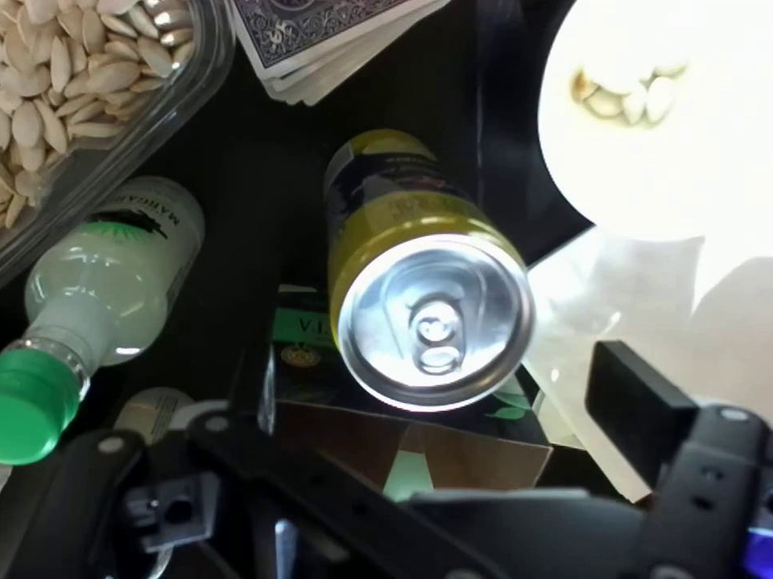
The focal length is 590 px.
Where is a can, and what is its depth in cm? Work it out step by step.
Location: (432, 304)
Edges: (327, 274), (523, 264)
Span in the image = sqrt((523 - 327)**2 + (274 - 264)**2) = 196 px
True span ~ 5.4 cm
Depth = focal length * true span / span in the image = 590 * 5.4 / 196 = 16.3 cm
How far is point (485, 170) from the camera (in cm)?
29.0
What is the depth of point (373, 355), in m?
0.166
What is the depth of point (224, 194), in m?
0.293
